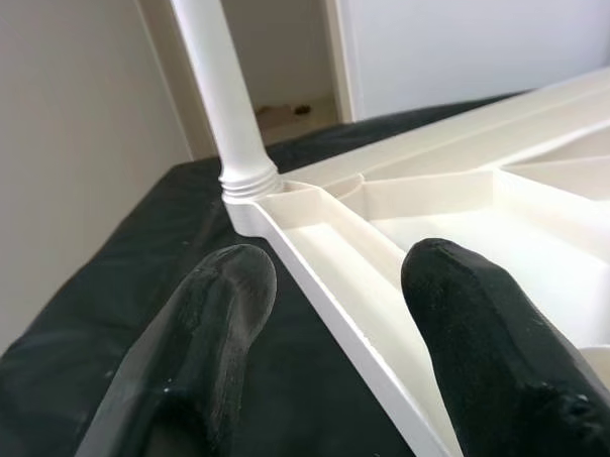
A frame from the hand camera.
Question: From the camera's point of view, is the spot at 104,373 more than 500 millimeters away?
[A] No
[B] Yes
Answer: A

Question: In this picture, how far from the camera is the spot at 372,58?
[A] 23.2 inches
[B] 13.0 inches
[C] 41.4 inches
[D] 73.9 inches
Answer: A

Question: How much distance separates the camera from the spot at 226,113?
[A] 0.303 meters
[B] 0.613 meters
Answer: A

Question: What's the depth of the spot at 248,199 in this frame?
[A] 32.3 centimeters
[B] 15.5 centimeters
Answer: A

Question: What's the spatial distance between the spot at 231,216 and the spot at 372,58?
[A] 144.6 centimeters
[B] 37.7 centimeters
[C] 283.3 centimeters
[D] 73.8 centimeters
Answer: B

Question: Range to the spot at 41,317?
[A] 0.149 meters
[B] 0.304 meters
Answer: B

